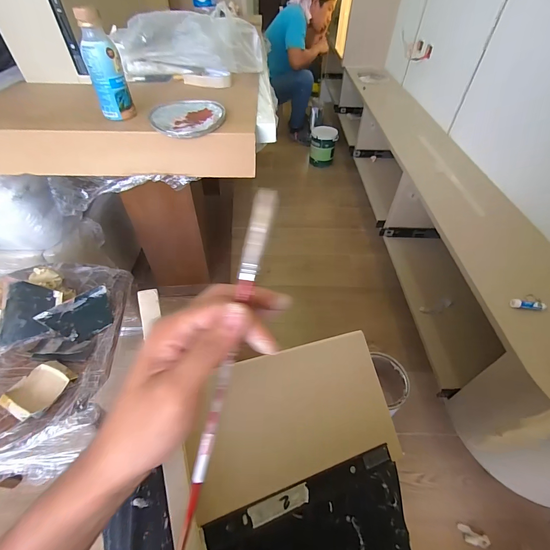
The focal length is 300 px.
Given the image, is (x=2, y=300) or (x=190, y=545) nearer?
(x=190, y=545)

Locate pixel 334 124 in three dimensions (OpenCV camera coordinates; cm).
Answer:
(43.1, -108.6, 213.0)

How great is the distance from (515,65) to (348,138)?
3.596ft

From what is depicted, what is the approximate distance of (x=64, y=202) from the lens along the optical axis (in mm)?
787

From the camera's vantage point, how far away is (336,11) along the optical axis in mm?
2098

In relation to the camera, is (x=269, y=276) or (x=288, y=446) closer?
(x=288, y=446)

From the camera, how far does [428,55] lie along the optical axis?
142.7cm

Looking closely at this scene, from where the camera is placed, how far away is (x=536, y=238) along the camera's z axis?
79.2 cm

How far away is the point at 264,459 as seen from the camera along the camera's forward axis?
1.185 feet

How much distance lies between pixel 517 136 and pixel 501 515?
1.152 meters

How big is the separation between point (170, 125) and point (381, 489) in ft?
2.521

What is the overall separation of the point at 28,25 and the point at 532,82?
140.2cm

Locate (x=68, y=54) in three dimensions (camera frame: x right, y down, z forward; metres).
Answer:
(-0.496, -0.530, 0.712)

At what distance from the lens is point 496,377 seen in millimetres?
634

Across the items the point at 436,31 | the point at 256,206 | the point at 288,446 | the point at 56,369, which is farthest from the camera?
the point at 436,31

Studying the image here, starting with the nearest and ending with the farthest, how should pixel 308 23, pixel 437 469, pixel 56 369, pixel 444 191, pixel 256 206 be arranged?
pixel 256 206, pixel 56 369, pixel 437 469, pixel 444 191, pixel 308 23

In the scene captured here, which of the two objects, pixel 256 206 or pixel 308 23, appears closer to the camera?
pixel 256 206

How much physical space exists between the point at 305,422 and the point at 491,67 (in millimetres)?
1346

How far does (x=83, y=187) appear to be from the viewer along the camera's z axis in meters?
0.734

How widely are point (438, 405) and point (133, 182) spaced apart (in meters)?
1.058

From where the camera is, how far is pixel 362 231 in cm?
163.9

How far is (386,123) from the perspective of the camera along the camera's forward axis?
4.401 feet

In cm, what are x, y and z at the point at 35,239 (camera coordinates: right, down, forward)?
(-68.5, -10.2, 84.5)
